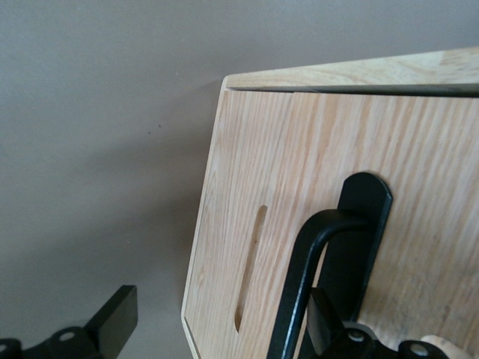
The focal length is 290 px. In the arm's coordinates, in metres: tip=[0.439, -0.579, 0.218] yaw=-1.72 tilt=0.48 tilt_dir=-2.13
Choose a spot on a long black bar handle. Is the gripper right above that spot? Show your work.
Long black bar handle: at (299, 283)
Where the gripper would land: (152, 172)
Error right in the image: about 0.026 m
Error up in the image: about 0.013 m, after correcting for the viewing angle (in raw pixels, the point is below the landing spot)
Image right, in the arm's axes = (cos(yaw), sin(yaw)) = (cos(-1.72), sin(-1.72)) = (-0.149, -0.989)
Image up, in the arm's axes = (-sin(yaw), cos(yaw)) = (0.989, -0.149)
Move = error right * image right + error up * image up = 0.026 * (-0.149, -0.989) + 0.013 * (0.989, -0.149) = (0.009, -0.028) m
Target = tip + move = (0.439, -0.579) + (0.009, -0.028) = (0.448, -0.607) m
Length of the move = sqrt(0.009^2 + (-0.028)^2) = 0.029 m
Lined up (within 0.02 m)? 0.029 >= 0.02, so no
